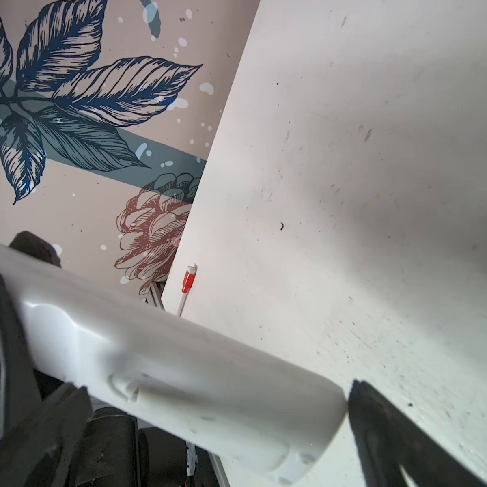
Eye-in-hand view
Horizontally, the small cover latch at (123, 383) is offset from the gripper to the left.
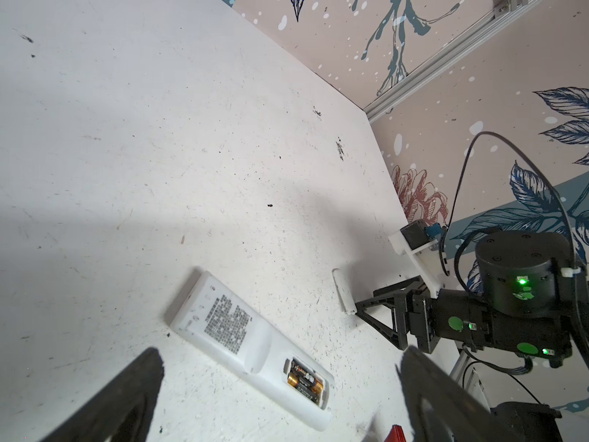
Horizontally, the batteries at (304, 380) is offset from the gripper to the right.
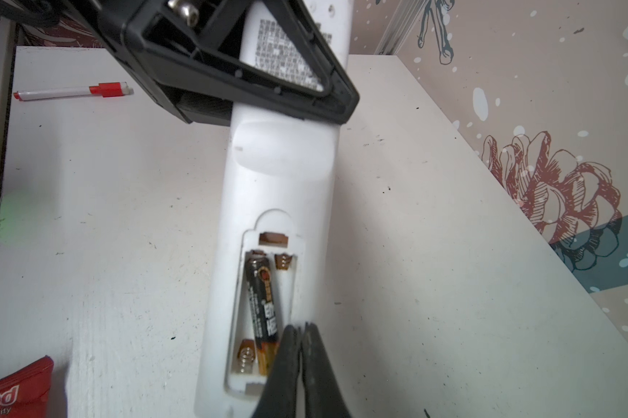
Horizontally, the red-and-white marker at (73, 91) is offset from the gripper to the left.
